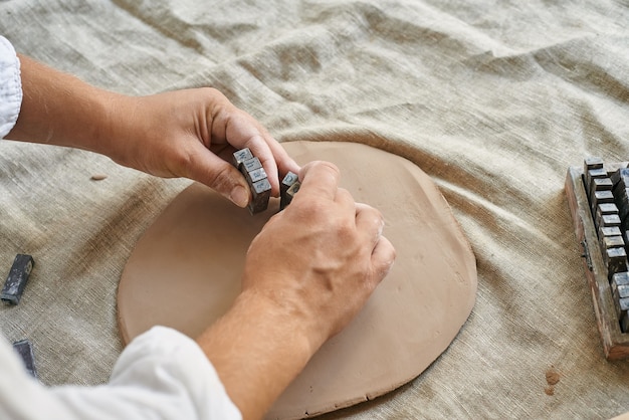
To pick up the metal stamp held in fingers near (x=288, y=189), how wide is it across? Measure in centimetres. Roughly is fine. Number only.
1
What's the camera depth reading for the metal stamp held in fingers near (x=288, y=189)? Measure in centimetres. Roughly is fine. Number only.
48
